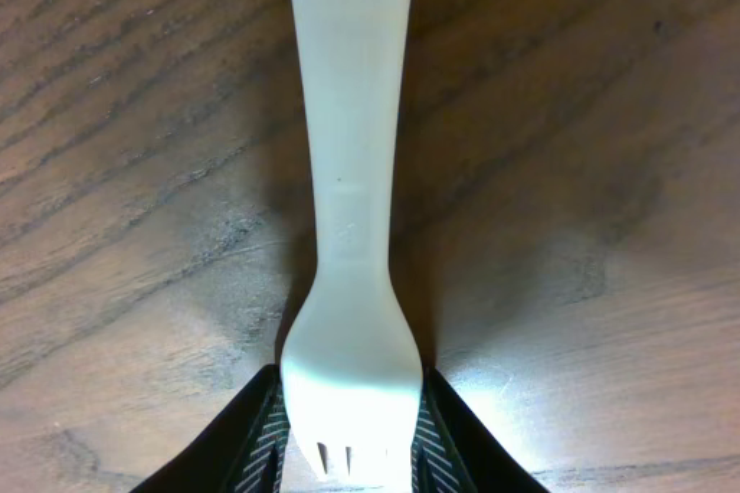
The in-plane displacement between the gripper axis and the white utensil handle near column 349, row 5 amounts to 0 inches right and 3 inches up.
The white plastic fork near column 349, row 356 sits 3 inches from the camera.
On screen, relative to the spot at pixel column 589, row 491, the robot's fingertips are higher.
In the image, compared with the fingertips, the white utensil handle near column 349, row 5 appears higher.
